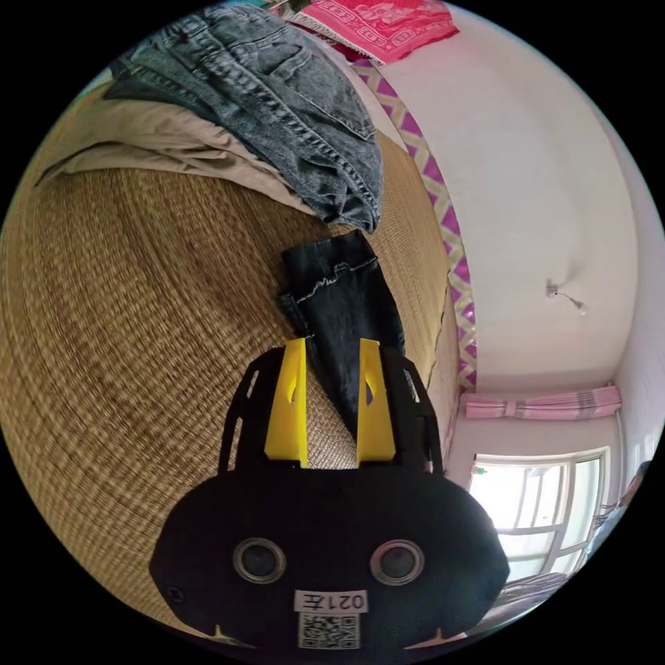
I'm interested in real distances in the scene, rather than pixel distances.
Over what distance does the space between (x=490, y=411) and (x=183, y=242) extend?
221.9 centimetres

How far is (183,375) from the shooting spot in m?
0.11

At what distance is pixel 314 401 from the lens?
197 mm

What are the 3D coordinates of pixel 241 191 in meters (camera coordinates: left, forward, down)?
(0.086, 0.139, -0.136)

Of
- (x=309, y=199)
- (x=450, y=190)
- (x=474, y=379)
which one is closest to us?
(x=309, y=199)

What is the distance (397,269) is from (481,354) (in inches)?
65.20

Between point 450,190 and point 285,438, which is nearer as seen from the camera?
point 285,438

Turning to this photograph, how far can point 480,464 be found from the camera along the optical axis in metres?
1.25

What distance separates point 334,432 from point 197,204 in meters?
0.27

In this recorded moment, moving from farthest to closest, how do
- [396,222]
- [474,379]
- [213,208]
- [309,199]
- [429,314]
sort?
1. [474,379]
2. [429,314]
3. [396,222]
4. [309,199]
5. [213,208]

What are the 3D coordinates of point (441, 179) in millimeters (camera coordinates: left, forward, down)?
(-714, 919, -1051)

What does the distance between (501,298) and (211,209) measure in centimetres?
173.1

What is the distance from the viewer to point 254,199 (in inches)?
5.91

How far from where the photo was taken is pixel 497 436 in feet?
4.26

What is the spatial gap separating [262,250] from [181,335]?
0.10 m

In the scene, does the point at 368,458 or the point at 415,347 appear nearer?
the point at 368,458

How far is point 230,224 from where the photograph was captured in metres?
0.13

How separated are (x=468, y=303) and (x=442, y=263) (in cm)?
53.1

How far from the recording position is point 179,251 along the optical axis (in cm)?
10.4

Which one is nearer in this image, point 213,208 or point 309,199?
point 213,208

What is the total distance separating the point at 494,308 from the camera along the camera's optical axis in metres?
1.22

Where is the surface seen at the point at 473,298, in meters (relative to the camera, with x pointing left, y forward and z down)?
(-1.091, 1.284, -0.314)

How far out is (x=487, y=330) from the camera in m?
1.35
